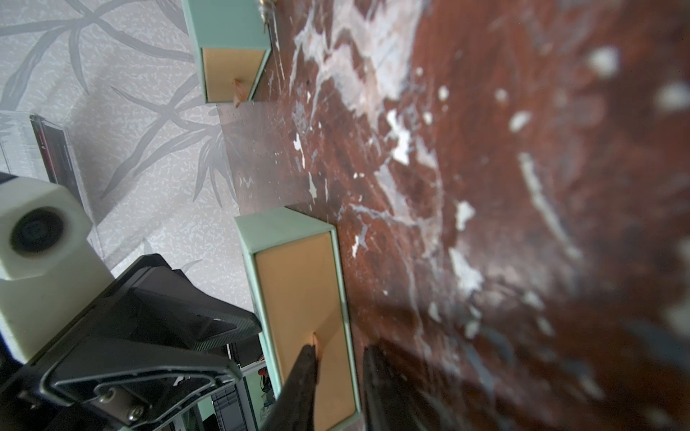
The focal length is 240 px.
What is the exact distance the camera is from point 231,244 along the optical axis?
73.4 centimetres

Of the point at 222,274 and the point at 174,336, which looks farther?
the point at 222,274

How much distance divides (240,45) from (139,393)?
18.1 centimetres

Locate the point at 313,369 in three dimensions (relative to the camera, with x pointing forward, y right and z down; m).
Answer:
(0.084, -0.008, 0.049)

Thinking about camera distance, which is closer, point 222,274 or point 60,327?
point 60,327

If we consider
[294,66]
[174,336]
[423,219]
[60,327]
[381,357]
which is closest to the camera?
[423,219]

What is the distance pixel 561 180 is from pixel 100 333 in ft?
0.645

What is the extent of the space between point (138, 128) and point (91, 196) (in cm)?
19.4

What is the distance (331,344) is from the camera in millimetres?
107

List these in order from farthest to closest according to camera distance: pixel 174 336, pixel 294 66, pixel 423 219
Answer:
pixel 174 336 > pixel 294 66 > pixel 423 219

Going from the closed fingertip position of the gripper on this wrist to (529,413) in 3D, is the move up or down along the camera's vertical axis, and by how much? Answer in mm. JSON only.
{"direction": "up", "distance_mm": 18}

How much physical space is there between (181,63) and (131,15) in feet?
0.425

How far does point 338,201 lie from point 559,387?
7.4 centimetres

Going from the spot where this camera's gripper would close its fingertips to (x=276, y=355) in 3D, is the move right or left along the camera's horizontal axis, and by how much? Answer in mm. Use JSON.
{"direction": "left", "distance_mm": 25}

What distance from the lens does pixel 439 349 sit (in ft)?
0.202

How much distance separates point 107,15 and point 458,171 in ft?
2.909

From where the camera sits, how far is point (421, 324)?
2.59 inches

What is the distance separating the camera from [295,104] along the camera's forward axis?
11.6cm

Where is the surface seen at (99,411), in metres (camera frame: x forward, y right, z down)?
(0.124, -0.123, 0.093)

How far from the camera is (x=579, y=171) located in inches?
1.22

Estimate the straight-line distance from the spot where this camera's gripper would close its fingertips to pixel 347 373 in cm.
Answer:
2.5

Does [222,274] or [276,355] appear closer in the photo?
[276,355]

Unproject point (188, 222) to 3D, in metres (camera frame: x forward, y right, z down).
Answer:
(0.684, -0.418, 0.014)

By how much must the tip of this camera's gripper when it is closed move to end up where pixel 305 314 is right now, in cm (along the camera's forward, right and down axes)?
(0.5, -1.4, -1.3)

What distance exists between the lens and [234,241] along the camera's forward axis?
28.94 inches

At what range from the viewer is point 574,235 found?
3.3cm

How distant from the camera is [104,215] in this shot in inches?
24.09
